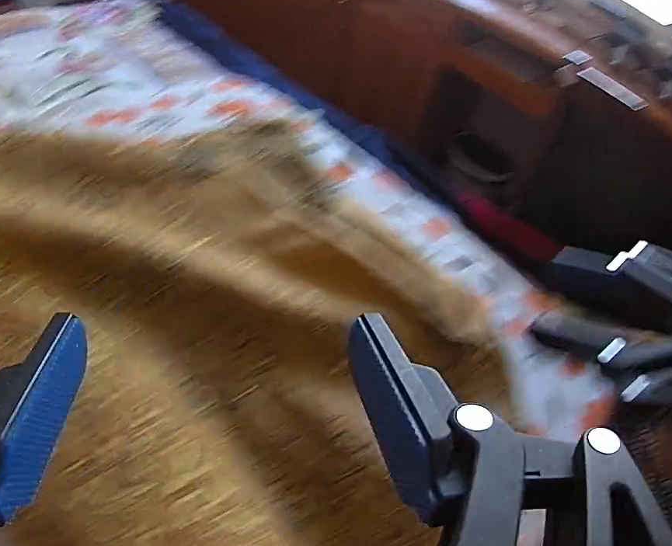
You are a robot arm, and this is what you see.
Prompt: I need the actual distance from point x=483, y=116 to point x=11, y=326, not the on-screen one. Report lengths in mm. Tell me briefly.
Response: approx 1606 mm

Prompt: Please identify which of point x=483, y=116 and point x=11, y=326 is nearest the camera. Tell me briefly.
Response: Point x=11, y=326, by the look of it.

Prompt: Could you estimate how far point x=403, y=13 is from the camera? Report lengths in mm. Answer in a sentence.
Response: That's 1248 mm.

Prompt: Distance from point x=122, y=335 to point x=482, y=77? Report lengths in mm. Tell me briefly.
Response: ~1247 mm

